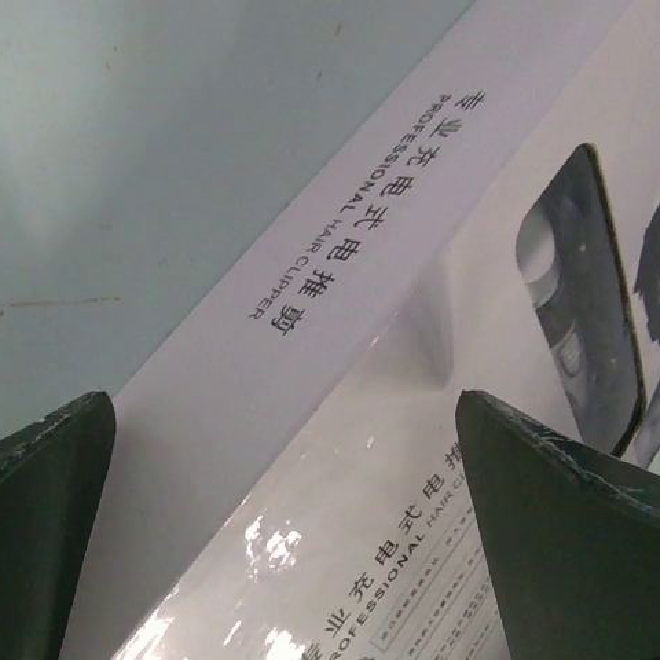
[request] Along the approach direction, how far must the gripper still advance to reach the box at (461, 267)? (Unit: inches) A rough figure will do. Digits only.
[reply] 1
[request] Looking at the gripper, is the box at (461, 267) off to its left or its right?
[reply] right
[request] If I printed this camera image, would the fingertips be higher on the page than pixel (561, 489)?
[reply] yes
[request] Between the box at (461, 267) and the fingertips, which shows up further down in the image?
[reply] the fingertips
